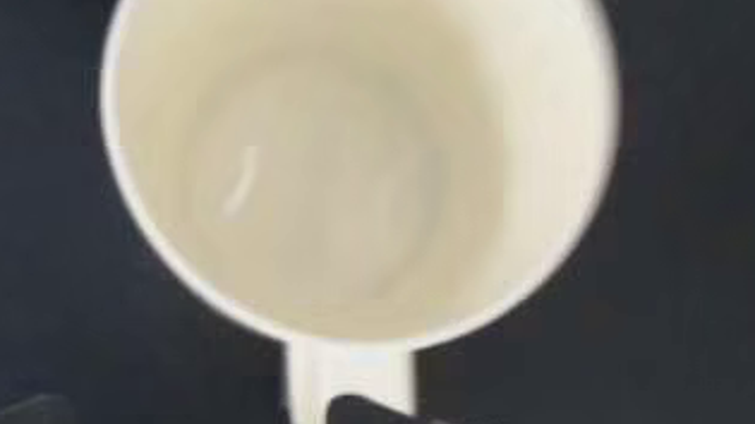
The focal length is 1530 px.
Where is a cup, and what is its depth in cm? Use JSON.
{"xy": [360, 104], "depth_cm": 32.5}
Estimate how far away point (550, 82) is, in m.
0.266
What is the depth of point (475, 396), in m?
0.327
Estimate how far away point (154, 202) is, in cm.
26.5
